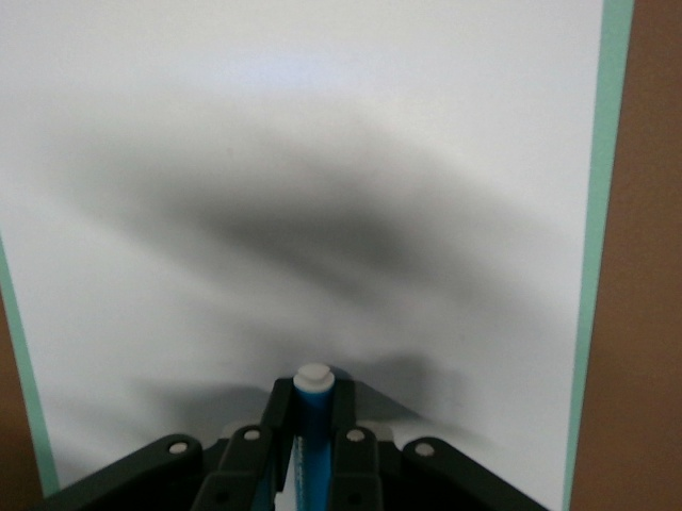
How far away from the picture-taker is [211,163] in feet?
0.468

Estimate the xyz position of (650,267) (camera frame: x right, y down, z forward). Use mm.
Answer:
(115, 4, 153)

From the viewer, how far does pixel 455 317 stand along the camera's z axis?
6.10 inches

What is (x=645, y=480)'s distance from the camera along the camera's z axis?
17.2 cm

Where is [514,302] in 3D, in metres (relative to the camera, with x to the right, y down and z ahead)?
(0.064, 0.017, 0.154)

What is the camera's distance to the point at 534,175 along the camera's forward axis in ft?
0.473

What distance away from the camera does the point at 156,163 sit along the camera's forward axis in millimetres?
143

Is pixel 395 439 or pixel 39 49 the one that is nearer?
pixel 39 49

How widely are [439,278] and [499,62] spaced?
0.076 metres

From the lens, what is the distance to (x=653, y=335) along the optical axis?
0.159 meters

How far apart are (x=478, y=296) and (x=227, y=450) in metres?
0.100

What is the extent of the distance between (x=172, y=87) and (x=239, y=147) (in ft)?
0.096

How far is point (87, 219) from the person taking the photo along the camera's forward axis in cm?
14.7

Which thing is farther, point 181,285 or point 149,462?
point 181,285

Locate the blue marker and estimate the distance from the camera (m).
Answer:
(313, 431), 0.146 m

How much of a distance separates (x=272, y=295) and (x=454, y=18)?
113 mm

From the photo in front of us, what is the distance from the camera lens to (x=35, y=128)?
0.140m
